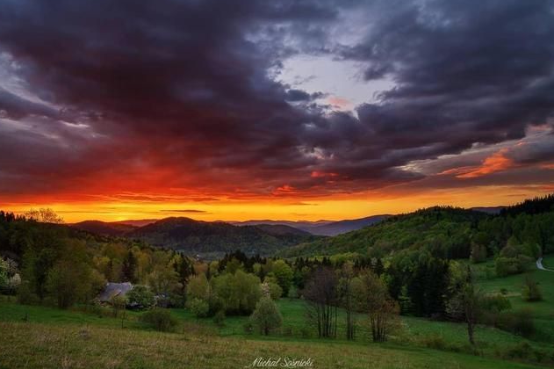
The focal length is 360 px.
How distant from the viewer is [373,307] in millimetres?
55112

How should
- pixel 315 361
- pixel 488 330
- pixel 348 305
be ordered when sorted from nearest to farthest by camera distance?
pixel 315 361, pixel 348 305, pixel 488 330

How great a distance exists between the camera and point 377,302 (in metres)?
54.7

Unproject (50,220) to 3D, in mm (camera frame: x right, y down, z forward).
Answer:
(-33969, 5495, 53783)

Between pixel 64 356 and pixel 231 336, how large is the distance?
99.4 feet

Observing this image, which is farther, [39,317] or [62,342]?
[39,317]

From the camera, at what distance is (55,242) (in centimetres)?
5491

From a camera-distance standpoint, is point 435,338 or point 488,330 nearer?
point 435,338

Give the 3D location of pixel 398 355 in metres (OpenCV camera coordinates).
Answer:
(11.32, 15.95, 33.23)

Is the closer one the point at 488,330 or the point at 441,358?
the point at 441,358

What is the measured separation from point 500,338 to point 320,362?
187 ft

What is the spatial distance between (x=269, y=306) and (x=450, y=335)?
126 feet

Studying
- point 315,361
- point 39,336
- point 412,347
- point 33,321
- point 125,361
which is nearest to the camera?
point 125,361

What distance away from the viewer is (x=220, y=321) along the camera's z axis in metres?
76.7

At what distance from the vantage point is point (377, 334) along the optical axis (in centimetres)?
5610

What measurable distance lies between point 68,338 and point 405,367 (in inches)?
862

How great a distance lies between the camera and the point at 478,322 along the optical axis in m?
75.1

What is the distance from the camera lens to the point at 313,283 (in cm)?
5908

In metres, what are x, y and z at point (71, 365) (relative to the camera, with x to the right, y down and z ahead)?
(-7.91, 6.99, 13.80)

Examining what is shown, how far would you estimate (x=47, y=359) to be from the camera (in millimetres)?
14173

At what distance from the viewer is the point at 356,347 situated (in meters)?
37.7

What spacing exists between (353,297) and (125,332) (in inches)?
1817

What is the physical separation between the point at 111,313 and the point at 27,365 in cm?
4339
